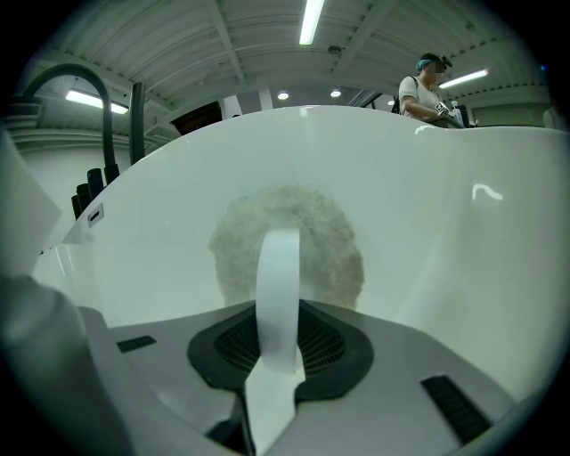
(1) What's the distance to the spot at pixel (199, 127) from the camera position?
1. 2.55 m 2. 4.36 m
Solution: 1. 2.55 m
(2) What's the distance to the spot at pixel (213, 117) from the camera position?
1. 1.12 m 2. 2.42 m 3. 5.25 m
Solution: 2. 2.42 m
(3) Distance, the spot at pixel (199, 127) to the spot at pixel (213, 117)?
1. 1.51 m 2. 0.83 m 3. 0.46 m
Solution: 3. 0.46 m
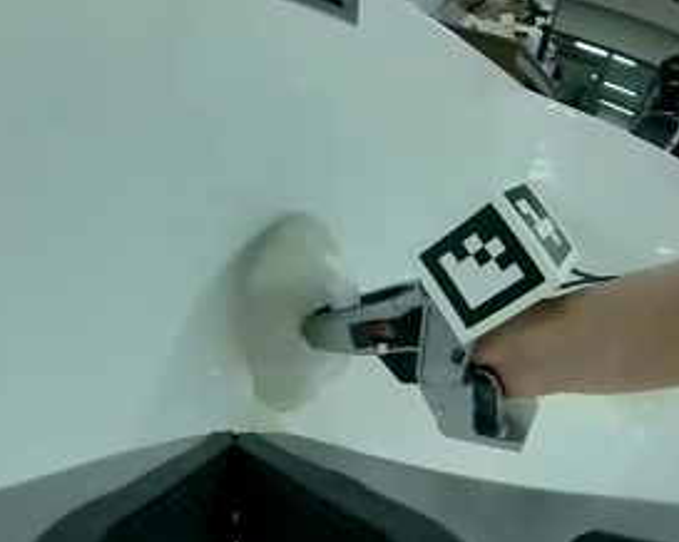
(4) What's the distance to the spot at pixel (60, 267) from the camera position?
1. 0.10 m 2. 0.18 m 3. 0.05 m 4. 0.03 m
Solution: 2. 0.18 m
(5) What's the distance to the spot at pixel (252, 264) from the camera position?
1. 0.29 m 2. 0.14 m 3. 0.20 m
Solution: 1. 0.29 m
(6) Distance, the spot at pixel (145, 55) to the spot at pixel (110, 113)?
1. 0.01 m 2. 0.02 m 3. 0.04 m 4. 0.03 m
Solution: 3. 0.04 m
